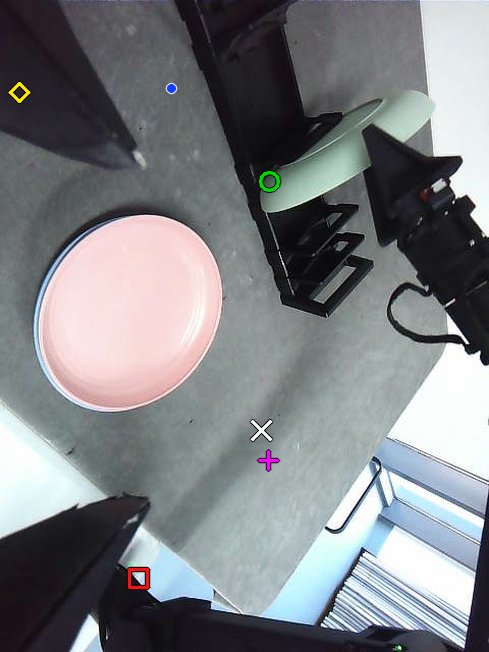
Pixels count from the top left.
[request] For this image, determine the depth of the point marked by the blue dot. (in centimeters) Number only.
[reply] 44.9
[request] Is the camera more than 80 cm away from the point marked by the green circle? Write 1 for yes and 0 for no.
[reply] 0
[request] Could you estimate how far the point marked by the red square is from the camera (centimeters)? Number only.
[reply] 61.4
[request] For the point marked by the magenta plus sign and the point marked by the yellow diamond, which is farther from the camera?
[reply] point marked by the magenta plus sign
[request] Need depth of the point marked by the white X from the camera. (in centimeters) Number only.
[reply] 72.3
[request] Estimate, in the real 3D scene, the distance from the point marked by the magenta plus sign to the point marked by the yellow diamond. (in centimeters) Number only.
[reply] 72.4
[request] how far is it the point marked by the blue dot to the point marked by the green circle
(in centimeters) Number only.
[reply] 13.1
